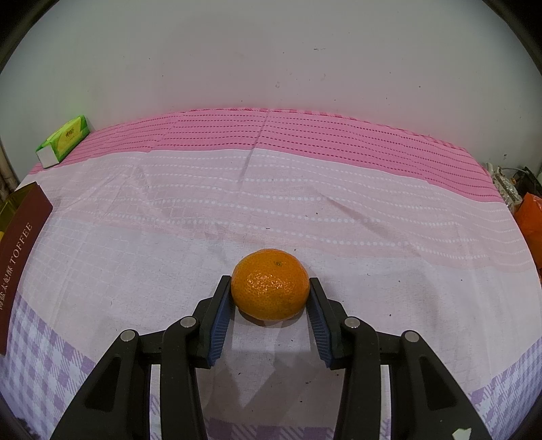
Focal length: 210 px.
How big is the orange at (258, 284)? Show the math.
Actual span ≈ 3.9 cm
Edge pixels: (231, 284), (309, 284)
Span in pixels = 309 - 231 = 78 px
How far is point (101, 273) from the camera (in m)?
0.120
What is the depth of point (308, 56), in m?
0.233
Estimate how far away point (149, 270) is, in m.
0.125
